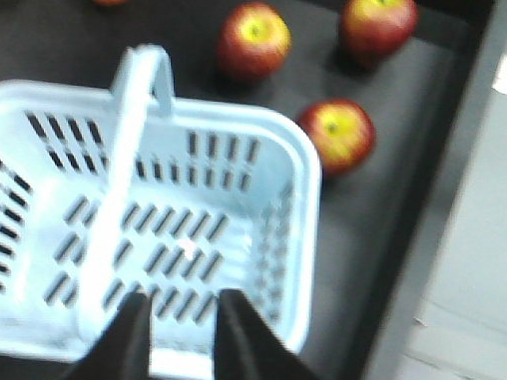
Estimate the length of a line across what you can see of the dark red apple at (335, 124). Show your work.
Real span ≈ 6.6 cm
Edges: (323, 101), (357, 166)
Span in pixels = √((357 − 323)² + (166 − 101)²) = 73 px
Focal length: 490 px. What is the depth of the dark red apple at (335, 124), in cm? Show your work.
Depth = focal length × real span ÷ span in pixels = 490 × 6.6 ÷ 73 = 44.3 cm
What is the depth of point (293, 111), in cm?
52.3
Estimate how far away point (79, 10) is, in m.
0.574
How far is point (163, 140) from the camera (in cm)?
39.8
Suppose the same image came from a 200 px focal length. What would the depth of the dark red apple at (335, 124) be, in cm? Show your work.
Depth = focal length × real span ÷ span in pixels = 200 × 6.6 ÷ 73 = 18.1 cm
